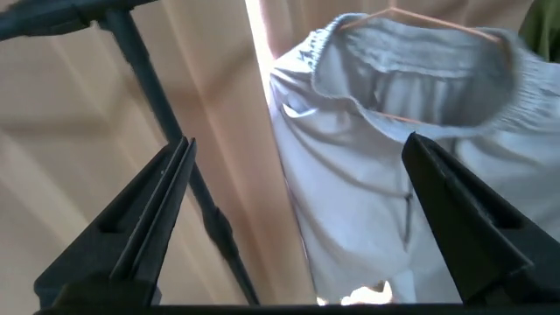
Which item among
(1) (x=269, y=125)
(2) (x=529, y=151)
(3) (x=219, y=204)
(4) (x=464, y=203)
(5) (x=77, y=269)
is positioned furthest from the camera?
(3) (x=219, y=204)

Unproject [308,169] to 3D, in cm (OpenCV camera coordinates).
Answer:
(5.8, 2.2, 54.0)

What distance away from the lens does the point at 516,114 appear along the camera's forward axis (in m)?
0.258

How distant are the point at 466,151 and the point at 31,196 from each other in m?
0.680

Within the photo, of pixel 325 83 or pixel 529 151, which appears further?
pixel 325 83

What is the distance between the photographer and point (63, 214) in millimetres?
524

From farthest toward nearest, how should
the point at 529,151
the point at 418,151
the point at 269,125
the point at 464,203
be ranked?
the point at 269,125 > the point at 529,151 > the point at 418,151 > the point at 464,203

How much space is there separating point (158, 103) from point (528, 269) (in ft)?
0.986

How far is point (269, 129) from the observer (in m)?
0.524

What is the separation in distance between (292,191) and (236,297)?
549mm

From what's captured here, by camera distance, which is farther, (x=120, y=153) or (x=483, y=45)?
(x=120, y=153)

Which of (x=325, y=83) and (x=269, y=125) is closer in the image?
(x=325, y=83)

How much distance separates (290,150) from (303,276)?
0.460 meters

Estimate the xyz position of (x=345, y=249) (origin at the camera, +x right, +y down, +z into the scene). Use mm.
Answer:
(130, 178, 549)

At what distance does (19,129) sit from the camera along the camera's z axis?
0.413 metres

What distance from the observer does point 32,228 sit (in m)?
0.560

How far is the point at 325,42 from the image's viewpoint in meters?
0.355

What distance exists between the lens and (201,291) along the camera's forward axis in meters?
0.844

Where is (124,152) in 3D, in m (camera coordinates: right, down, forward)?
(-0.291, -0.009, 0.544)

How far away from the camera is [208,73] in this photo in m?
0.504

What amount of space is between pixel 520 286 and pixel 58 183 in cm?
58.0

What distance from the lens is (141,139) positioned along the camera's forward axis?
0.519 m

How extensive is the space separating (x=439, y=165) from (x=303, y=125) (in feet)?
1.139
